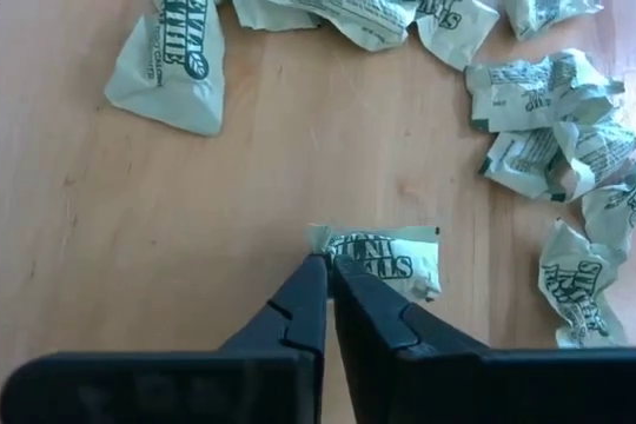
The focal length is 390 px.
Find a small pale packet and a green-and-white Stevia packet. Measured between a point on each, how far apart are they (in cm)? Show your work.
Small pale packet: at (578, 264), depth ≈ 13.0 cm
Green-and-white Stevia packet: at (165, 86), depth ≈ 11.0 cm
Difference across the image ≈ 14.4 cm
Depth difference = 13.0 - 11.0 = 2.0 cm
Straight-line distance = √(difference across the image² + depth difference²) = √(14.4² + 2.0²) = 14.5 cm
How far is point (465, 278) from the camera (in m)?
0.128
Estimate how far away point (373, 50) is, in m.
0.133
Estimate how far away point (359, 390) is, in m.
0.080
